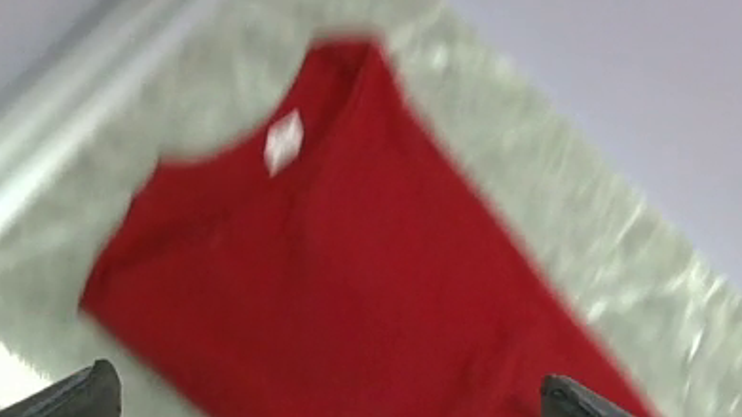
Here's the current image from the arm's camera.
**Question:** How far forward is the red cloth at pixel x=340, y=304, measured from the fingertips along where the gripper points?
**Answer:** 8.2in

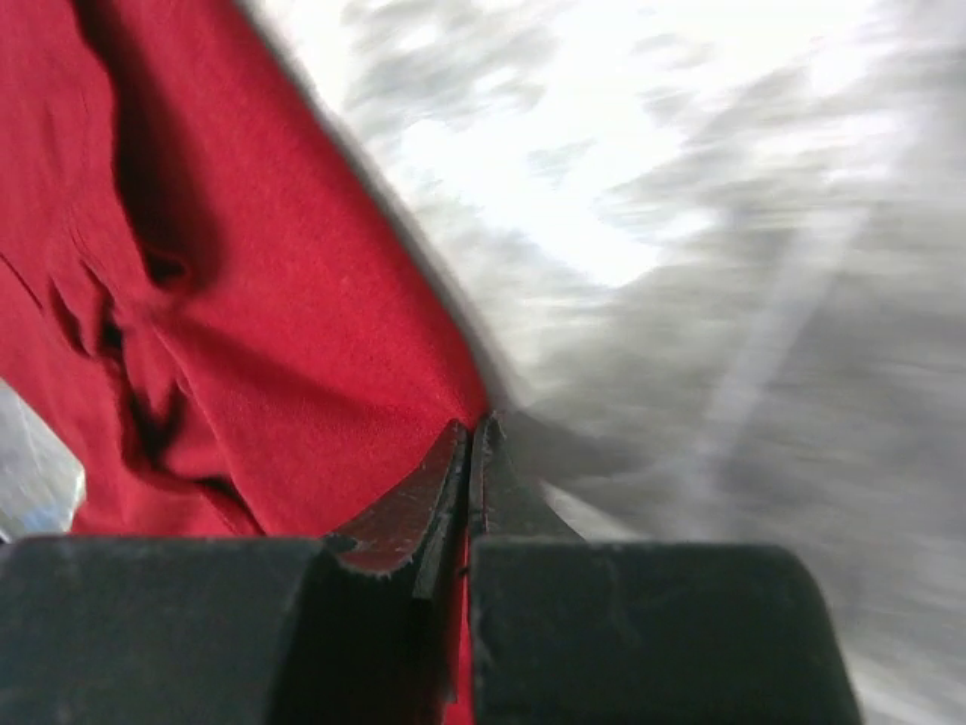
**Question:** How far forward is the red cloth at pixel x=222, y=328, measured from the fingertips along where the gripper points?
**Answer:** 1.5in

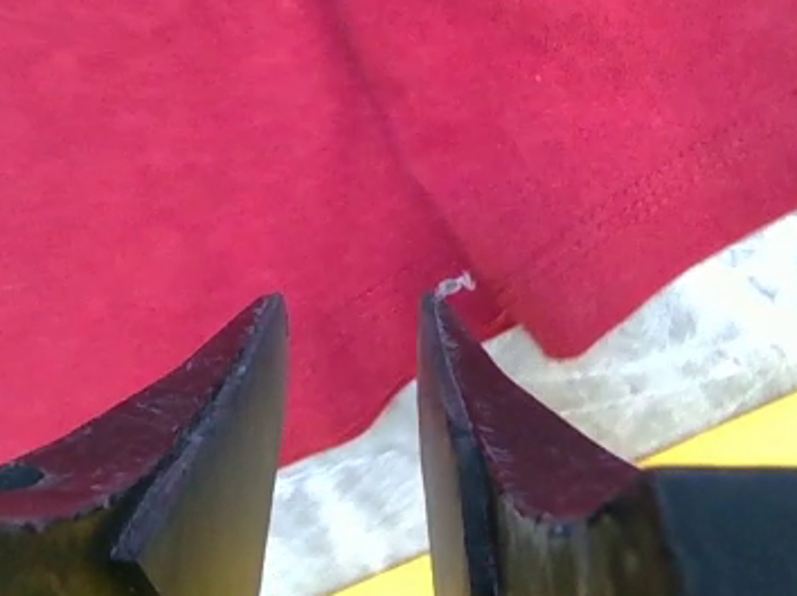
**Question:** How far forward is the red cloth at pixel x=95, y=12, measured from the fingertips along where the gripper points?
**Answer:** 2.6in

